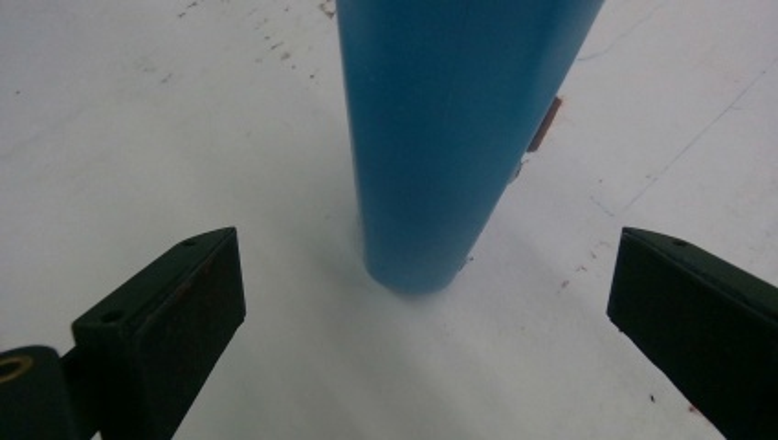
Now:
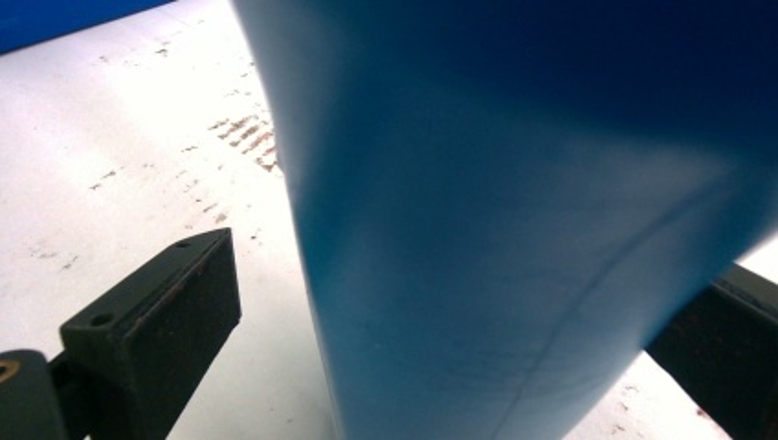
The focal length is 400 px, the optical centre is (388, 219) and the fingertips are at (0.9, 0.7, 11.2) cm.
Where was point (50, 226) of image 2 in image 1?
[149, 45]
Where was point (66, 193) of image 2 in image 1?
[160, 18]
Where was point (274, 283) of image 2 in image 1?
[326, 117]
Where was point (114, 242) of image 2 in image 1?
[199, 66]
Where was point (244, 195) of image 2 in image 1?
[307, 38]
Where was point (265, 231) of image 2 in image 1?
[322, 73]
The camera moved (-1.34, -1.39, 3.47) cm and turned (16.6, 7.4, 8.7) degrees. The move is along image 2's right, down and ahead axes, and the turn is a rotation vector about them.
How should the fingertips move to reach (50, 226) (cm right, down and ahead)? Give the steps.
In image 1: (149, 45)
Lens distortion: small
Without the rotation = (149, 45) rotated by (-16.6, -7.4, -8.7) degrees = (77, 202)
Disparity in x = 77 - 50 = 27 px
Pixels from centre = 77 - 388 = -311 px
Depth = (focal length × move right - pixels from centre × move ahead) / disparity = (400 × (-1.34) - (-311) × 3.47) / 27 = (-536 - (-1079.17)) / 27 = 543.17 / 27 = 20.1 cm
Right of the camera ≈ -17.2 cm
Down from the camera ≈ 0.4 cm
From the fingertips = (right, down, depth) - fingertips = (-17.2, 0.4, 20.1) - (0.9, 0.7, 11.2) = (-18.1, -0.3, 8.9) cm
Would closing now pinch that exact spot? no
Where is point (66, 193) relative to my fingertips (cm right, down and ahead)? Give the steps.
In image 1: (160, 18)
Lens distortion: small
Without the rotation = (160, 18) rotated by (-16.6, -7.4, -8.7) degrees = (90, 176)
Disparity in x = 90 - 66 = 24 px
Pixels from centre = 90 - 388 = -298 px
Depth = (focal length × move right - pixels from centre × move ahead) / disparity = (400 × (-1.34) - (-298) × 3.47) / 24 = (-536 - (-1034.06)) / 24 = 498.06 / 24 = 20.8 cm
Right of the camera = (x - centre x) × depth / focal length = (66 - 388) × 20.8 / 400 = -16.7 cm
Down from the camera = (y - centre y) × depth / focal length = (193 - 219) × 20.8 / 400 = -1.4 cm
From the fingertips = (right, down, depth) - fingertips = (-16.7, -1.4, 20.8) - (0.9, 0.7, 11.2) = (-17.6, -2.1, 9.6) cm
Would closing now pinch that exact spot? no
